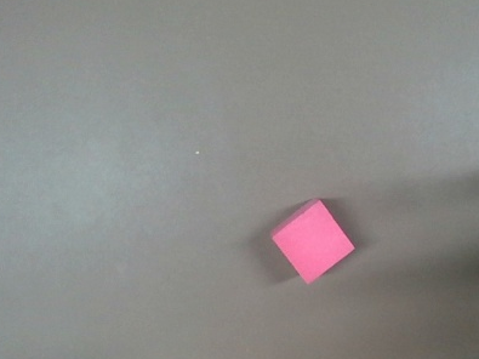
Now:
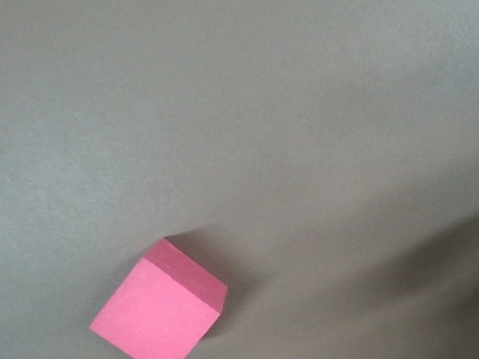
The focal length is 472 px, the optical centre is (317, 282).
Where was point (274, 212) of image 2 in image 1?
[388, 199]
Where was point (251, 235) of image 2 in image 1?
[369, 211]
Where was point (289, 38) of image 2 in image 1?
[425, 95]
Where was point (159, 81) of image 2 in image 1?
[341, 101]
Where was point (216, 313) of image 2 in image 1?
[349, 248]
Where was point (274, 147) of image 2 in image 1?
[399, 158]
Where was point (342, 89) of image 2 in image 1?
[448, 132]
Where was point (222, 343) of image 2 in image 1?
[329, 280]
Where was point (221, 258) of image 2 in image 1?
[346, 221]
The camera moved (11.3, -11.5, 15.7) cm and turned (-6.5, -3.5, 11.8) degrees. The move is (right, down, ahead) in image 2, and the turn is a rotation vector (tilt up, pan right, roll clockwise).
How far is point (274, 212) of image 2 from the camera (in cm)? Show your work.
Same point in image 1: (388, 199)
Lens distortion: small
Corrected for the turn = (388, 199) rotated by (6.5, 3.5, -11.8) degrees = (395, 125)
Disparity in x = 395 − 274 = 121 px
Pixels from centre = 395 − 317 = 78 px
Depth = (focal length × move right − pixels from centre × move ahead) / disparity = (472 × 11.3 − 78 × 15.7) / 121 = (5333.6 − 1224.6) / 121 = 4109 / 121 = 34.0 cm
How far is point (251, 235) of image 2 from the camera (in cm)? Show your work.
Same point in image 1: (369, 211)
Lens distortion: small
Corrected for the turn = (369, 211) rotated by (6.5, 3.5, -11.8) degrees = (378, 142)
Disparity in x = 378 − 251 = 127 px
Pixels from centre = 378 − 317 = 61 px
Depth = (focal length × move right − pixels from centre × move ahead) / disparity = (472 × 11.3 − 61 × 15.7) / 127 = (5333.6 − 957.7) / 127 = 4375.9 / 127 = 34.5 cm
